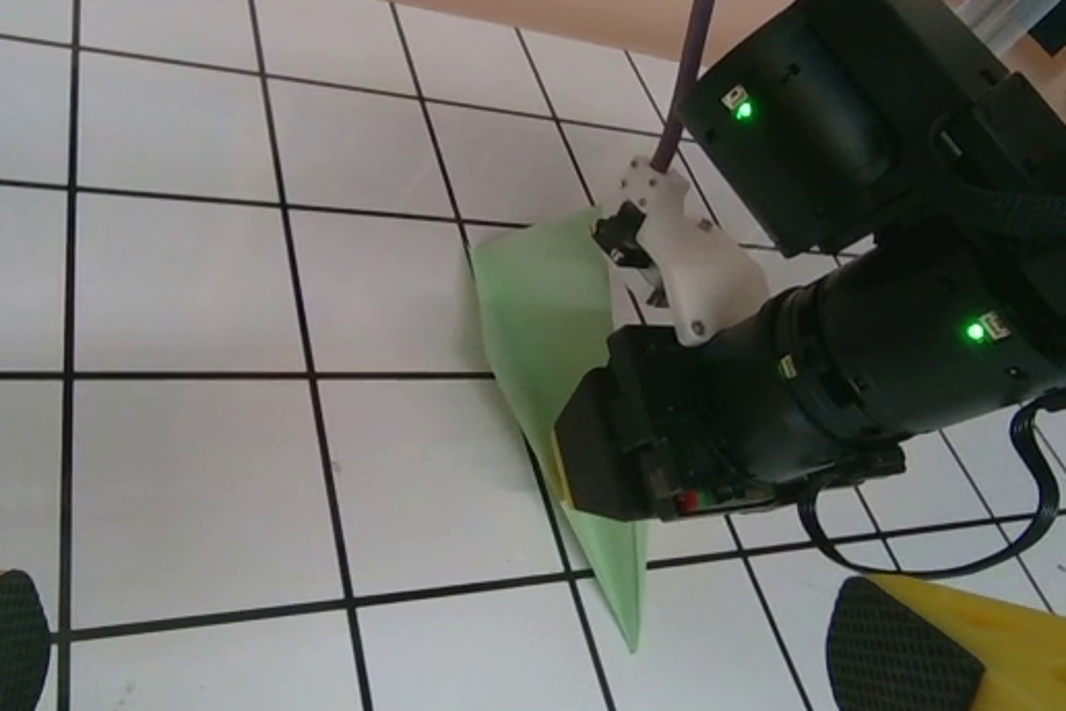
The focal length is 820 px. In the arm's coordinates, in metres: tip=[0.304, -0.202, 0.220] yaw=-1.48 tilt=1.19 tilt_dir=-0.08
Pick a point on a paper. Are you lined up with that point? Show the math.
Paper: pixel (542, 277)
Where the gripper would land, going straight down: below the picture
Offset right in the picture: about 0.147 m
Offset up in the picture: about 0.269 m
Picture right, in the arm's axes = (cos(yaw), sin(yaw)) = (cos(-1.48), sin(-1.48)) = (0.091, -0.996)
Picture up, in the arm's axes = (-sin(yaw), cos(yaw)) = (0.996, 0.091)
Move = offset right * picture right + offset up * picture up = 0.147 * (0.091, -0.996) + 0.269 * (0.996, 0.091) = (0.281, -0.122) m
New position = tip + move = (0.304, -0.202) + (0.281, -0.122) = (0.585, -0.324) m
Distance to move = sqrt(0.281^2 + (-0.122)^2) = 0.306 m
Lined up (within 0.02 m)? 0.306 >= 0.02, so no
